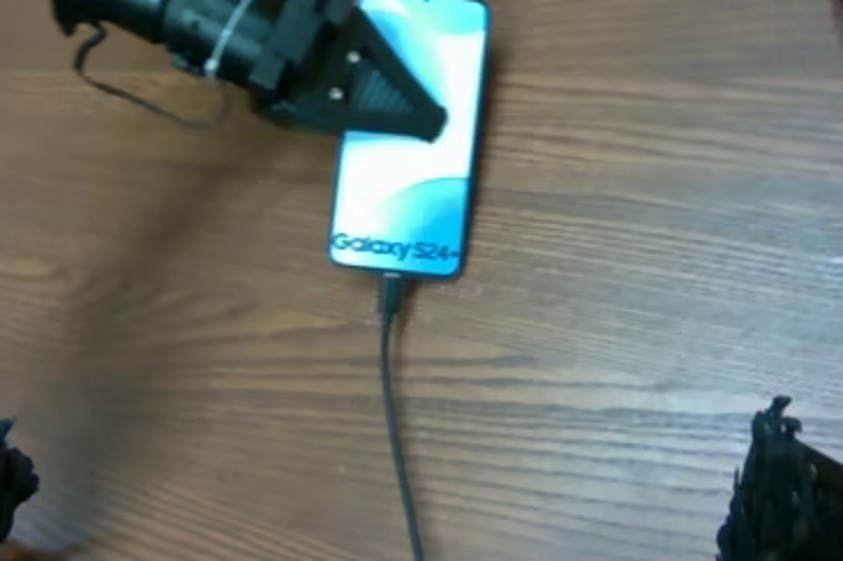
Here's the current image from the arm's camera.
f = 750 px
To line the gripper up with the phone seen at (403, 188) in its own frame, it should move 11 mm right and 97 mm down.
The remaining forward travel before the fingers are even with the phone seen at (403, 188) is 305 mm.
